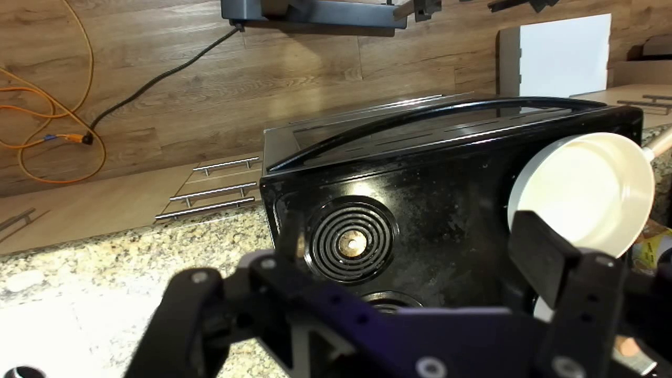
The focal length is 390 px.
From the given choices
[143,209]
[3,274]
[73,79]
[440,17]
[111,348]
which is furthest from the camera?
[440,17]

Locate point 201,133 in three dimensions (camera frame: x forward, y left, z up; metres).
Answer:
(1.456, 0.516, 0.214)

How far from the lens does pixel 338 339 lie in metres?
0.081

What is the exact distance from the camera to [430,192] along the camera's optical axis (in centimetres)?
73.6

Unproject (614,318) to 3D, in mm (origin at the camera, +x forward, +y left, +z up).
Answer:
(86, -62, -29)

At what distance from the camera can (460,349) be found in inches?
3.34

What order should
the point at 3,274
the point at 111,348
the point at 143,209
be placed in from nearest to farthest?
the point at 3,274 → the point at 111,348 → the point at 143,209

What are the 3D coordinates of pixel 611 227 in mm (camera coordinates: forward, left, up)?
(801, -568, -79)

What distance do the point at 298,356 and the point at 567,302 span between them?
0.220ft

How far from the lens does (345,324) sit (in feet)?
0.273

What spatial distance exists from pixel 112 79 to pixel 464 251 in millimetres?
1299

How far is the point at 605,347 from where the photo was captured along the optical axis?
7.5 centimetres

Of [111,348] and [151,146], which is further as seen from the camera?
[151,146]

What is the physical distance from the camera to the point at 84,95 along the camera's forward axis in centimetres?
135.3

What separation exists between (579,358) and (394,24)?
1383mm

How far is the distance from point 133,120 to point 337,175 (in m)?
1.050

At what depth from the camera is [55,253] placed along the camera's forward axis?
0.691 meters

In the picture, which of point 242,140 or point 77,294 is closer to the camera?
point 77,294

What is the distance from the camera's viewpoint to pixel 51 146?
1378mm

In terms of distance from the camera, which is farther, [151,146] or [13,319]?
[151,146]

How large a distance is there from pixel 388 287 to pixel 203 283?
71.1 centimetres

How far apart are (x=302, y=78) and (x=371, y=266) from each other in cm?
94.4

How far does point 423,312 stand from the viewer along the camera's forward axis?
0.309 feet
